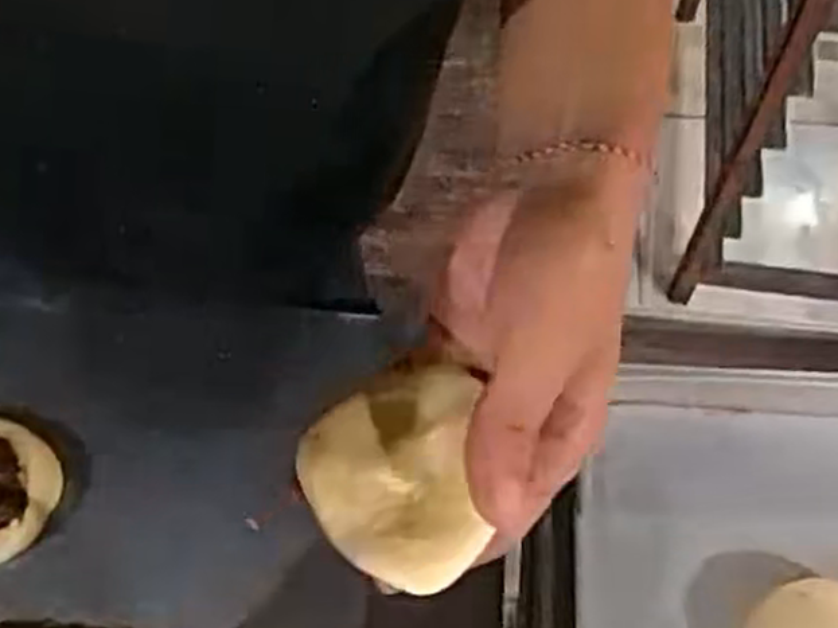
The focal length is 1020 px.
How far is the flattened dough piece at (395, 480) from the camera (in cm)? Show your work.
Edge pixels: (408, 365), (408, 595)
Physical size ≈ 7.6 cm
Apparent size = 595 − 365 = 230 px
Depth = focal length × physical size ÷ apparent size = 1020 × 7.6 ÷ 230 = 33.7 cm
